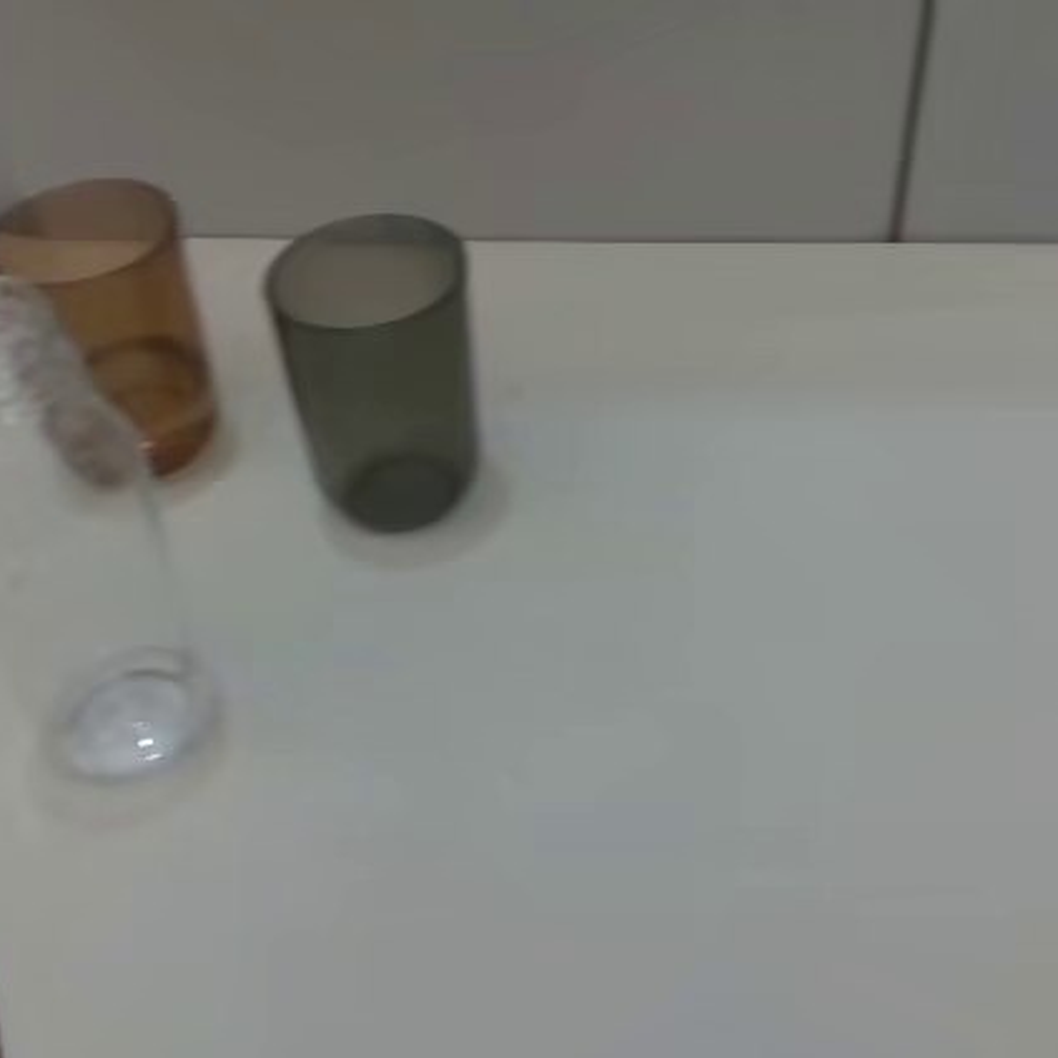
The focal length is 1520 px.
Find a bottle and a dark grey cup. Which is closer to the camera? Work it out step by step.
Bottle: pixel (56, 565), depth ≈ 41.5 cm
Dark grey cup: pixel (377, 364), depth ≈ 49.7 cm
Depths: 41.5 < 49.7
Answer: bottle
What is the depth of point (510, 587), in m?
0.526
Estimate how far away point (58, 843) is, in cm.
46.0
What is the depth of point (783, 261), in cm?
66.4
